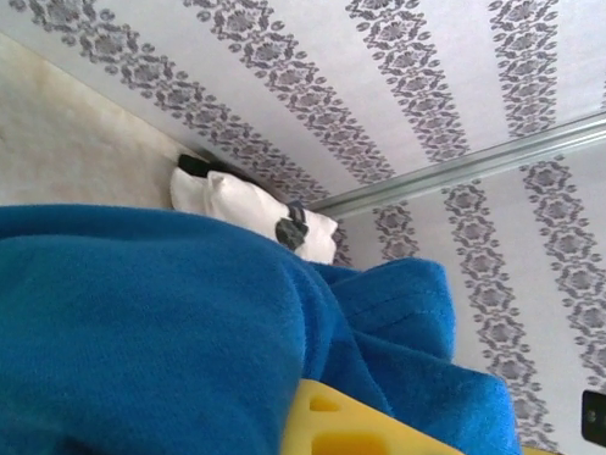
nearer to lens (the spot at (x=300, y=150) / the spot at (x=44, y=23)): the spot at (x=44, y=23)
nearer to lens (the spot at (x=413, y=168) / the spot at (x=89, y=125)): the spot at (x=89, y=125)
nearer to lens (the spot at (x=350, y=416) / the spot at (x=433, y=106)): the spot at (x=350, y=416)
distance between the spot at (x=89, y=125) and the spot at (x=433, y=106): 48.2 cm
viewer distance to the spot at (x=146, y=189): 60.5 cm
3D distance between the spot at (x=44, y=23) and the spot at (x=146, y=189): 22.1 cm
